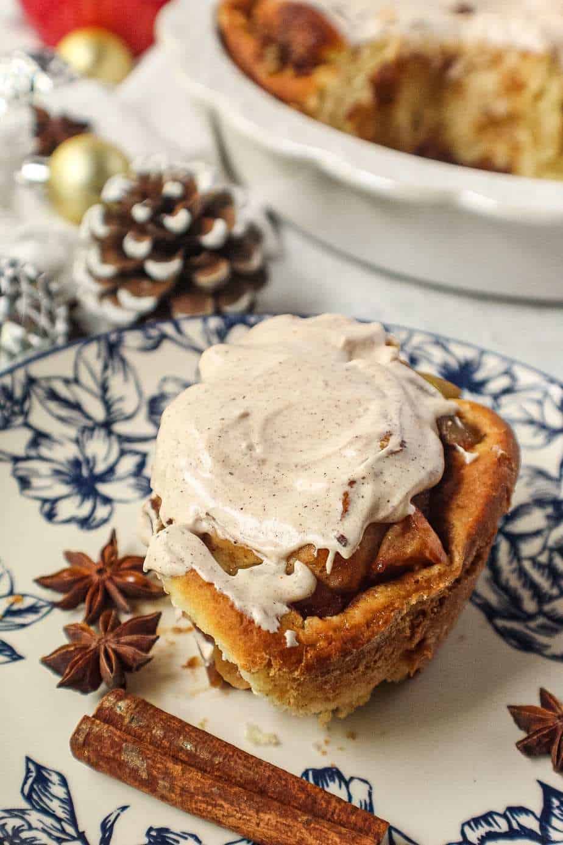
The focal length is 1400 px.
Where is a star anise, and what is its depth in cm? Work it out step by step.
Pixel: (101, 581)
Edges: (37, 583), (153, 581)
Apparent size = √((153 − 37)² + (583 − 581)²) = 116 px
Real size ≈ 2.7 cm
Distance = focal length × real size / apparent size = 1400 × 2.7 / 116 = 32.6 cm
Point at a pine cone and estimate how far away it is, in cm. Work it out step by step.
Pixel: (167, 249)
Edges: (81, 255), (260, 245)
Apparent size = √((260 − 81)² + (255 − 245)²) = 179 px
Real size ≈ 5.5 cm
Distance = focal length × real size / apparent size = 1400 × 5.5 / 179 = 43.0 cm
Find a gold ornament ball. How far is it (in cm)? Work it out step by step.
Pixel: (82, 173)
Edges: (56, 210), (105, 141)
Apparent size = √((105 − 56)² + (210 − 141)²) = 85 px
Real size ≈ 2.8 cm
Distance = focal length × real size / apparent size = 1400 × 2.8 / 85 = 46.1 cm
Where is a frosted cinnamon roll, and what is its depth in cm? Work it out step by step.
Pixel: (324, 510)
Edges: (321, 713), (328, 314)
Apparent size = √((328 − 321)² + (713 − 314)²) = 399 px
Real size ≈ 8.5 cm
Distance = focal length × real size / apparent size = 1400 × 8.5 / 399 = 29.8 cm
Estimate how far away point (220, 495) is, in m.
0.295
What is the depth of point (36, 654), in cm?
31.3
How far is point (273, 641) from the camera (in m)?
0.283
